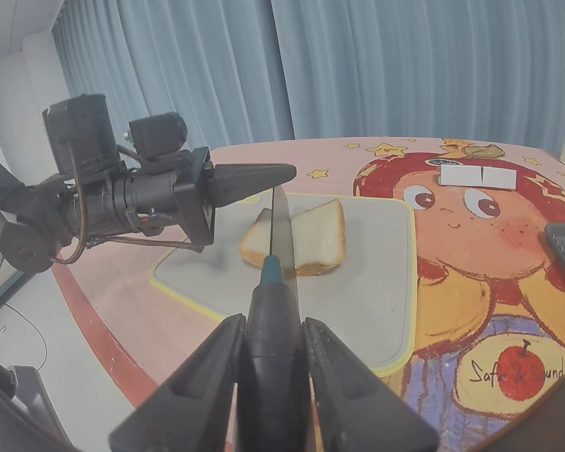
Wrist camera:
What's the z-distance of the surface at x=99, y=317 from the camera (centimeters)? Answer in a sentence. Seen from the camera, the surface at x=99, y=317 lies at a depth of 17.6 cm.
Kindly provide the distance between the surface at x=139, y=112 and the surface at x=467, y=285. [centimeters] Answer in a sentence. The segment joining the surface at x=139, y=112 and the surface at x=467, y=285 has a length of 209.9 cm.
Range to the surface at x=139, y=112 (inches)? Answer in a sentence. The camera is separated from the surface at x=139, y=112 by 55.9 in.
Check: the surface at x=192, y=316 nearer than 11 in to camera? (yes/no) yes
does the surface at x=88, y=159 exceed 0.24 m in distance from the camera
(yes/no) no
